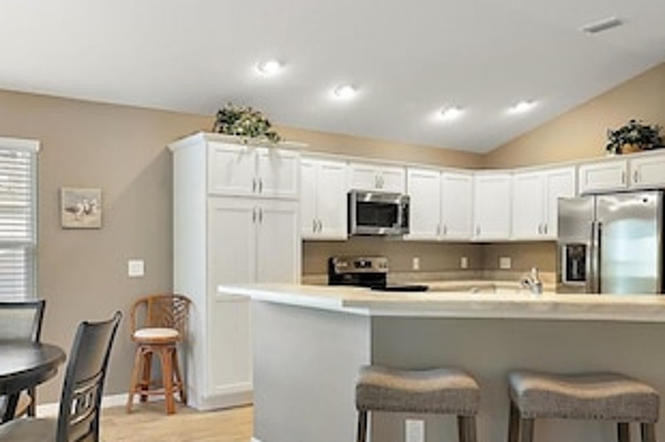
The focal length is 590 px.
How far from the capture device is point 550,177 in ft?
20.8

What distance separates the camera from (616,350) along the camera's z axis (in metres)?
2.59

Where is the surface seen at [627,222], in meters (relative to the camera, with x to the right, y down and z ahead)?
(2.39, 0.03, 5.22)

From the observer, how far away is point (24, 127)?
13.9 ft

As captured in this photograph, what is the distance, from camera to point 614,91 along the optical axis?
6100mm

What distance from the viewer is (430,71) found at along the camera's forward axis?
205 inches

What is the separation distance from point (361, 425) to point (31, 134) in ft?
11.1

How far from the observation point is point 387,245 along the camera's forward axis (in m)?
6.40

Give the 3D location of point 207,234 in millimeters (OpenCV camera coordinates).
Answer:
(-978, 117, 4476)

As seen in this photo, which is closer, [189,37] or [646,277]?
[189,37]

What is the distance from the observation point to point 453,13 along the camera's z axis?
14.5 feet

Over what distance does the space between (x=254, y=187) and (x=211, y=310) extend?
1.03m

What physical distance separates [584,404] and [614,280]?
3.35 metres

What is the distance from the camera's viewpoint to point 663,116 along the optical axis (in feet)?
18.7

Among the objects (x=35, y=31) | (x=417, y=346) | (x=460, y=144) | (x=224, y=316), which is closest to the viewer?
(x=417, y=346)

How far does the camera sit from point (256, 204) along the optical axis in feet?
15.6

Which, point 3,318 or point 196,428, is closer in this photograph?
point 3,318

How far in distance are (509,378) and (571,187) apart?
4016 mm

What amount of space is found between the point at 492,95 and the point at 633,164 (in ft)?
4.48

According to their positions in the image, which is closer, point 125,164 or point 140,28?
point 140,28

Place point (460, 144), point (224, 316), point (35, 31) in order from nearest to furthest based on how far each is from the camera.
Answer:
point (35, 31)
point (224, 316)
point (460, 144)

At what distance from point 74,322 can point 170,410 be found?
1.00 m

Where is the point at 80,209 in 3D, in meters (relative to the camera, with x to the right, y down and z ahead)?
(-1.95, -0.08, 4.41)
